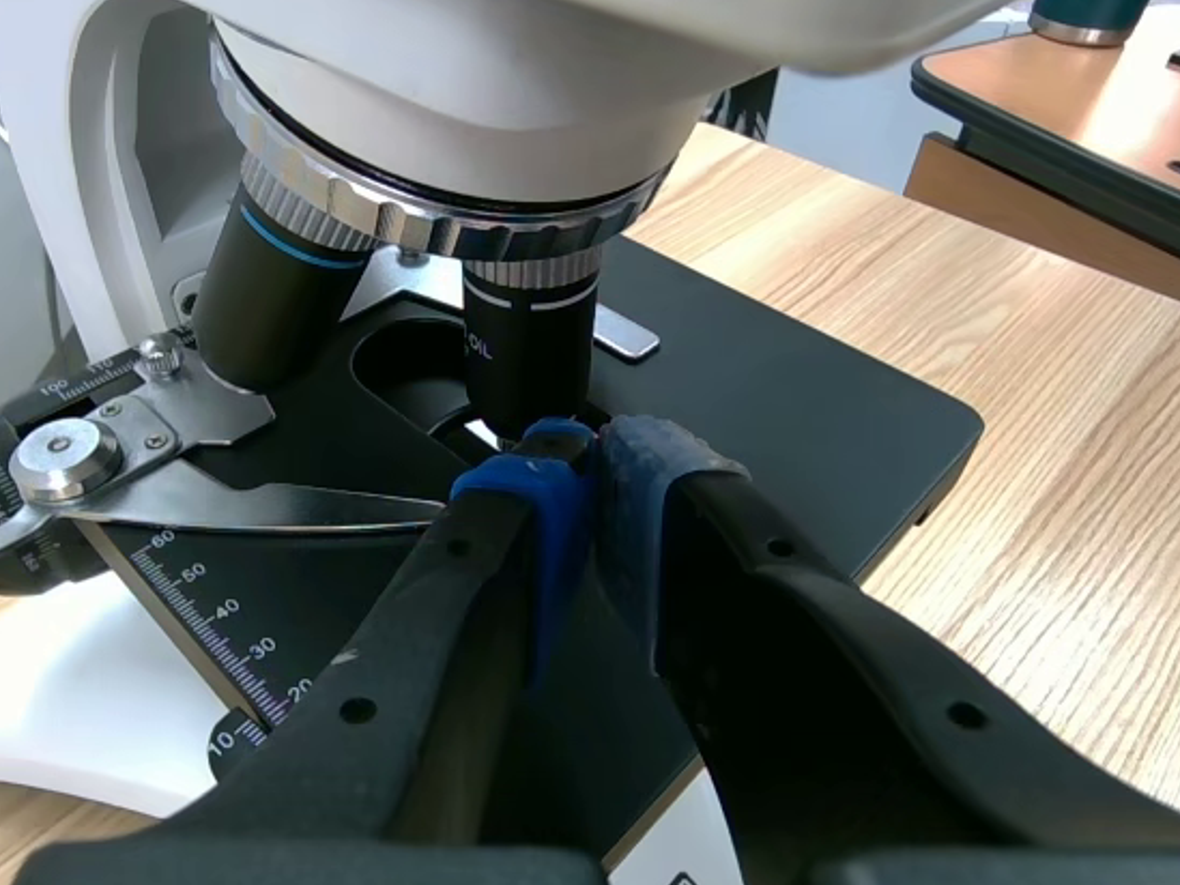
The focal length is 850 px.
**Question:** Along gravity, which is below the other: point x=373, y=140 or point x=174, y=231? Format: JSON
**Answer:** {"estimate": "point x=174, y=231"}

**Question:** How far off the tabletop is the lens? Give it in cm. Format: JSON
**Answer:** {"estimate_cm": 29.6}

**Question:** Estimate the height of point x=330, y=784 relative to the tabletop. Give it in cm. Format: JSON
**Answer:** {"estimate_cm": 23.4}

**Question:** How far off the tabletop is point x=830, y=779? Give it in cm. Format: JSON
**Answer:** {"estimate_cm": 21.9}

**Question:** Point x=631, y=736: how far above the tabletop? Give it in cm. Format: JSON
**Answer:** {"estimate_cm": 17.9}

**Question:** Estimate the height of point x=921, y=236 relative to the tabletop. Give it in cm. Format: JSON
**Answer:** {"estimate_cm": 0.0}

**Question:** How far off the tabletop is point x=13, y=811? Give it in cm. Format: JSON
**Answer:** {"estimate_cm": 0.0}

